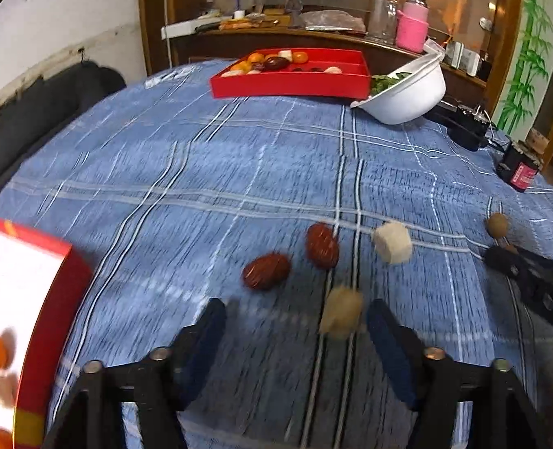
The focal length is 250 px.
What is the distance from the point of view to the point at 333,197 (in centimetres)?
19.1

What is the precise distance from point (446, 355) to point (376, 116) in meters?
0.296

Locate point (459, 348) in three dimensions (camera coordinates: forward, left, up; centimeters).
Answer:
(10.6, -10.9, -7.3)

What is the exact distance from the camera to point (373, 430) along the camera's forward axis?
0.083 meters

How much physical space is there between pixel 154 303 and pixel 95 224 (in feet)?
0.337

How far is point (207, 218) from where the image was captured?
0.174m

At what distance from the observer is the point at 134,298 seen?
0.429 ft

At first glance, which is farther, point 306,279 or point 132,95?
point 132,95

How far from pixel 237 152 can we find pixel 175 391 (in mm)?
194

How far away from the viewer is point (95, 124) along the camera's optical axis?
317mm

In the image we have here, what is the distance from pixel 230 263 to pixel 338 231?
0.245 ft

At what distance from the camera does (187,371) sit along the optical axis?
6.7cm

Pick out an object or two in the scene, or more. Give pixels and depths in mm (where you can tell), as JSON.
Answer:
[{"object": "pale chunk", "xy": [342, 312], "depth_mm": 113}, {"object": "red tray", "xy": [53, 300]}, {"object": "dark sofa", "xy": [26, 125]}, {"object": "white cube", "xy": [393, 242], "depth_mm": 136}]

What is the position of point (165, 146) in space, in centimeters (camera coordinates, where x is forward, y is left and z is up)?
(22.8, 11.3, 7.9)

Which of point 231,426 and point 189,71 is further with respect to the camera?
point 189,71

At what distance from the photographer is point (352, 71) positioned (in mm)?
419

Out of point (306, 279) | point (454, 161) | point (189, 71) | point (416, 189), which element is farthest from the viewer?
point (189, 71)

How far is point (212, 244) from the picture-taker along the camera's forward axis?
158mm
